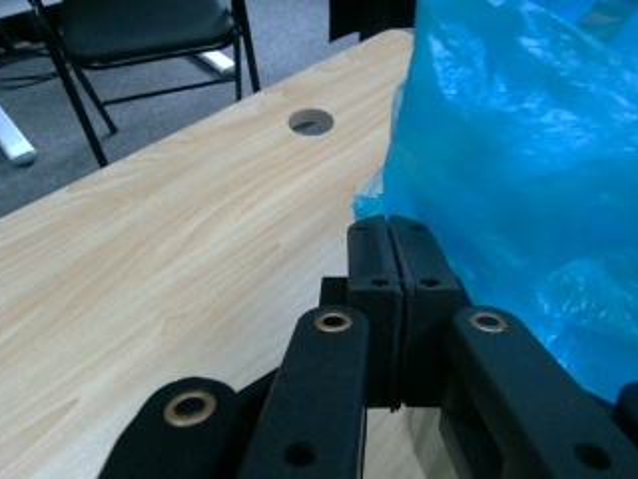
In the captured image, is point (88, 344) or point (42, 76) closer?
point (88, 344)

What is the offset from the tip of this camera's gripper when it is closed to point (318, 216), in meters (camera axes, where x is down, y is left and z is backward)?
(-0.028, 0.017, -0.274)

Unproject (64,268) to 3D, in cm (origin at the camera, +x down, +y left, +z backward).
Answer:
(2.3, 20.1, -35.5)

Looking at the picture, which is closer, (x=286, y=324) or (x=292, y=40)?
(x=286, y=324)

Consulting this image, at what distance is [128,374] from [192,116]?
1.338 m

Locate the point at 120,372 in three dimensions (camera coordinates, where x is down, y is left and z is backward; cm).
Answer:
(8.9, 13.3, -29.9)

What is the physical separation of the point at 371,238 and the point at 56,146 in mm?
1578

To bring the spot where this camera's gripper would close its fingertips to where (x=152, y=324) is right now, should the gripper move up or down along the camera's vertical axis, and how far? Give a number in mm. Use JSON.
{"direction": "down", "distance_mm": 54}

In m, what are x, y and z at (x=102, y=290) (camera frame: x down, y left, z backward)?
(0.039, 0.165, -0.340)

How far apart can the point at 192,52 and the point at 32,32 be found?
3.823ft

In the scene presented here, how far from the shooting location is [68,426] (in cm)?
27.7

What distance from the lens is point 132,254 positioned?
362 mm

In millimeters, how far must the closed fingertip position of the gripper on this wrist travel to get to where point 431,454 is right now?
193

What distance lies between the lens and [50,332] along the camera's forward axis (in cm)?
31.8

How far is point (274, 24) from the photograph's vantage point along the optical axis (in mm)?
1952

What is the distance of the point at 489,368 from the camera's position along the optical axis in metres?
0.061

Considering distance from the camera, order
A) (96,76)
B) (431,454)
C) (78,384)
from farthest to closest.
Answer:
(96,76), (78,384), (431,454)

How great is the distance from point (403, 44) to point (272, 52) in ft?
4.371

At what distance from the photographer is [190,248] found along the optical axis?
36.6cm

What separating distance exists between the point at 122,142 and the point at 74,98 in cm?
41.3

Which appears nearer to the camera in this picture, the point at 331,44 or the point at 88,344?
the point at 88,344

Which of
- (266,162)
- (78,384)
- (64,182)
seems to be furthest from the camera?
(64,182)

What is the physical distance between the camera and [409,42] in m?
0.594

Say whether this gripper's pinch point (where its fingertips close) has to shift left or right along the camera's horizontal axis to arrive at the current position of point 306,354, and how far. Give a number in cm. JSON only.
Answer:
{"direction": "left", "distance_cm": 1.8}

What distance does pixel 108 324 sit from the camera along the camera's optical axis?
0.322 metres

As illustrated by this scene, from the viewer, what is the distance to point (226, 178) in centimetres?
42.0

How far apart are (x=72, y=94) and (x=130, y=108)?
1.822ft
